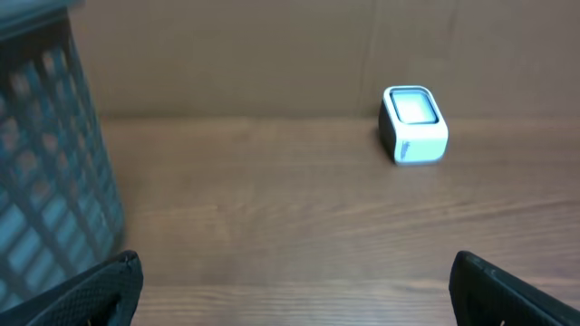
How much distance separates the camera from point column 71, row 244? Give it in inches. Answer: 9.8 in
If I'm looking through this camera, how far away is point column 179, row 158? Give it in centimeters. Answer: 51.4 cm
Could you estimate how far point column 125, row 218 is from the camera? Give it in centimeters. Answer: 40.4 cm
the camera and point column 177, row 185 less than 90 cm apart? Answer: Yes
